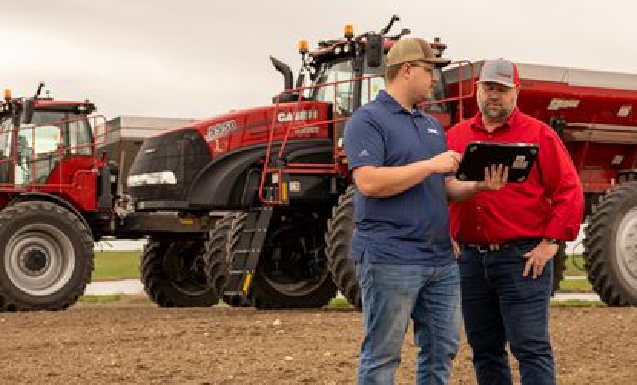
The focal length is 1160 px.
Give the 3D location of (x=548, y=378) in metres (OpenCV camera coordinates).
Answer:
(1.19, 0.96, 5.94)

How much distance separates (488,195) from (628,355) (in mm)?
4875

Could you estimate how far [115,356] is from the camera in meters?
10.3

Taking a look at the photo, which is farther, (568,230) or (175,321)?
(175,321)

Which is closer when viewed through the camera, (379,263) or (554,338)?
(379,263)

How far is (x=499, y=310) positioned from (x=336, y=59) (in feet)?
28.6

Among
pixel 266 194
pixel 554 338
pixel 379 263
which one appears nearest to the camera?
pixel 379 263

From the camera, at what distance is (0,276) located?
15.9 meters

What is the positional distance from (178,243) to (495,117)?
1339 cm

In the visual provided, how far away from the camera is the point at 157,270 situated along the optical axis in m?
18.9

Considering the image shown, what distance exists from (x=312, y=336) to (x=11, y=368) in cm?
280

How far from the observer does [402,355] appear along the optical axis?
392 inches

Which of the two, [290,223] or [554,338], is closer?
[554,338]

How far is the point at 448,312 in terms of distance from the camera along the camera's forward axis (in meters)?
5.63

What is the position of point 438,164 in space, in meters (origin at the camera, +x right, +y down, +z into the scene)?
(0.55, -0.13, 5.34)

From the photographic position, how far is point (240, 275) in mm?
13537

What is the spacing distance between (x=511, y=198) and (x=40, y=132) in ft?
45.5

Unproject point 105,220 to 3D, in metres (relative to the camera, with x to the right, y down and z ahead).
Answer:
(-3.40, 0.44, 18.47)

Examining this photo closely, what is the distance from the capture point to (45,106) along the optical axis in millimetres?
18965

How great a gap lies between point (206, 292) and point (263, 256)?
4.74m

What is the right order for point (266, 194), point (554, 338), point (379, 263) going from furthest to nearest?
point (266, 194) → point (554, 338) → point (379, 263)

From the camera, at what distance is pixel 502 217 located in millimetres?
5916

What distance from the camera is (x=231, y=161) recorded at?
47.0ft
